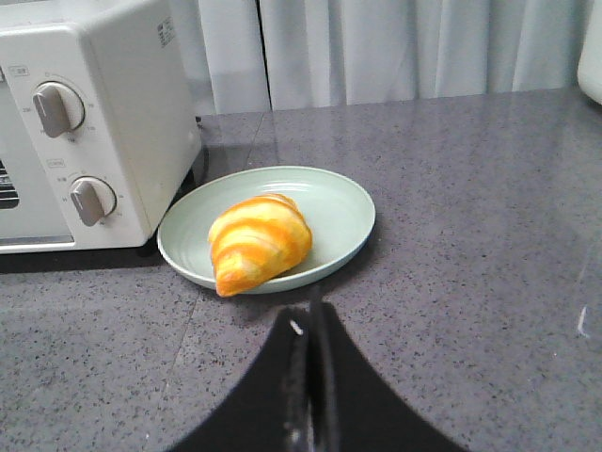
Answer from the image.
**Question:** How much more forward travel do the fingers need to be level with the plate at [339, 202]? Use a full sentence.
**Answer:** The gripper's remaining advance to be level with the plate at [339, 202] is 334mm.

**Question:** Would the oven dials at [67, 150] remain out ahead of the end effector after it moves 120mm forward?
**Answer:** yes

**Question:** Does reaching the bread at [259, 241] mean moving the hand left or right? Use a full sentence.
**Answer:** To bring the tool in line with the bread at [259, 241], nudge it left.

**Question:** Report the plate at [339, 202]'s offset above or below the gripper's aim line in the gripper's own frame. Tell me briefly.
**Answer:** Move the gripper 78mm down.

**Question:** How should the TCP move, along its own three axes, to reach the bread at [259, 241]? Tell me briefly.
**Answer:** It's 33mm to the left, 64mm down and 206mm forward.

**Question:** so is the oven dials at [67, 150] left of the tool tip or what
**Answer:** yes

